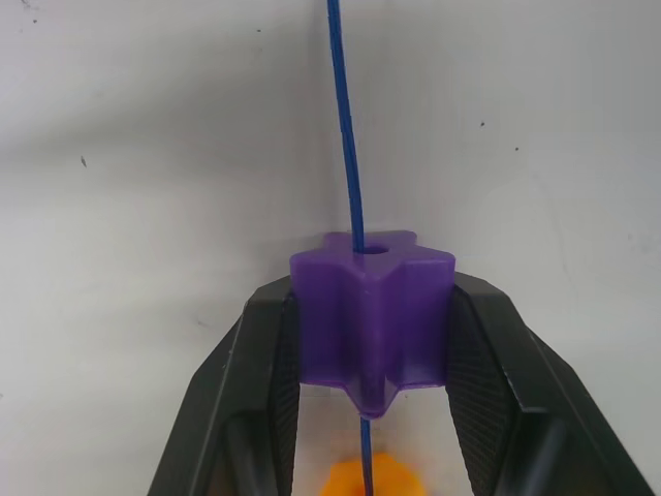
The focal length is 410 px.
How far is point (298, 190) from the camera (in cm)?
9.6
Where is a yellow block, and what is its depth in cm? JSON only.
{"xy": [394, 477], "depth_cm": 10.8}
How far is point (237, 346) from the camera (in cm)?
6.7
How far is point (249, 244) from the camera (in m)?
0.10
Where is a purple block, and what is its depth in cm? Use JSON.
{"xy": [373, 309], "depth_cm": 7.4}
